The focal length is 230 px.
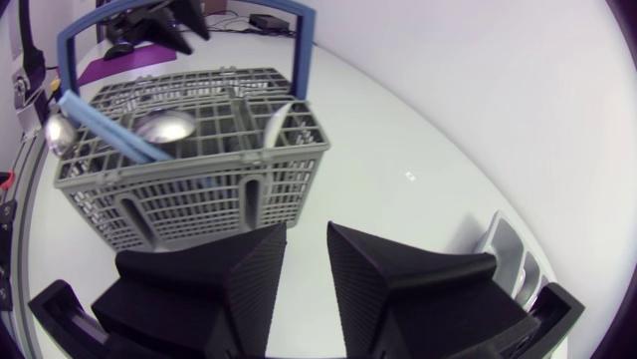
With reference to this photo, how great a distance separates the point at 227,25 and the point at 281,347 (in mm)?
1184

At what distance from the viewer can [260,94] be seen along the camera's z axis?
0.677 feet

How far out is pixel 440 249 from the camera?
0.26 meters

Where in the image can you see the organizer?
(503,248)

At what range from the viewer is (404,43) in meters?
0.55

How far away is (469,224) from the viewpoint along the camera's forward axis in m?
0.31

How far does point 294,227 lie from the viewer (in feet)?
0.81

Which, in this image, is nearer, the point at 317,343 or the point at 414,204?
the point at 317,343

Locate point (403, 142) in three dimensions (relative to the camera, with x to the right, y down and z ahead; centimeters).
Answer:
(19.4, -5.4, 43.7)

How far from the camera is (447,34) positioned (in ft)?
1.42

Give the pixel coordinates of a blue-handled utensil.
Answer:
(109, 130)

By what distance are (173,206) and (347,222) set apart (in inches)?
7.64

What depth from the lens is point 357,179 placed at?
0.33m

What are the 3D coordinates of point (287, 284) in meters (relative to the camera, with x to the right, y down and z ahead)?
(-0.021, 0.112, 0.198)

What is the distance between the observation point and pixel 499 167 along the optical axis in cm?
42.4

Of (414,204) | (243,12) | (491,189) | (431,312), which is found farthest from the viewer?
(243,12)

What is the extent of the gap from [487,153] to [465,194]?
19.0cm

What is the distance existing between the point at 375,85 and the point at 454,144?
11.64 inches

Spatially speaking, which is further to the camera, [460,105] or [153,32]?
[460,105]
